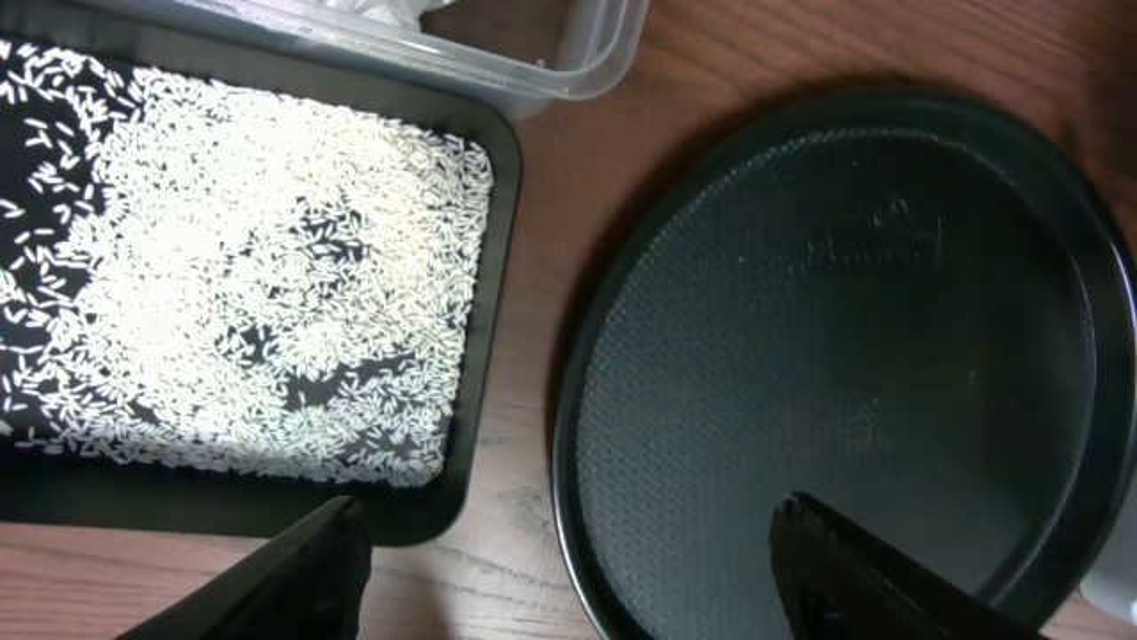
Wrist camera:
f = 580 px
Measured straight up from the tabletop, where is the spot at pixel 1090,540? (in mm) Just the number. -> 18
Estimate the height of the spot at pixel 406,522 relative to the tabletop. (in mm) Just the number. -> 19
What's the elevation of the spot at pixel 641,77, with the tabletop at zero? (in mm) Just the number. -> 0
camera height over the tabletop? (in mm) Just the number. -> 277
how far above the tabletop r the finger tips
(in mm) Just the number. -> 190
